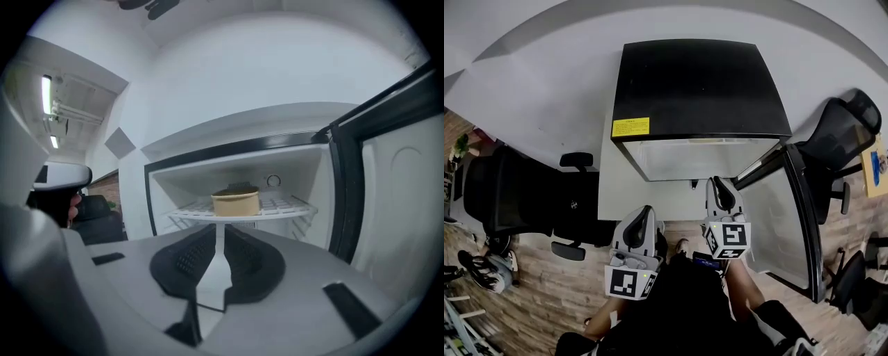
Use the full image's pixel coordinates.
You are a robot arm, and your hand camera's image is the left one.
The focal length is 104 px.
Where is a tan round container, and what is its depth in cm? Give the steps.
Location: (237, 202)
Endpoints: (212, 203), (258, 200)
Span in the image = sqrt((258 - 212)**2 + (203 - 200)**2) = 46 px
Real span ~ 9.4 cm
Distance = focal length * real span / span in the image = 104 * 9.4 / 46 = 21.3 cm
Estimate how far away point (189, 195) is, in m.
0.368
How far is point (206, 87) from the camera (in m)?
0.498
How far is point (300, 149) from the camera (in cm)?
14.1
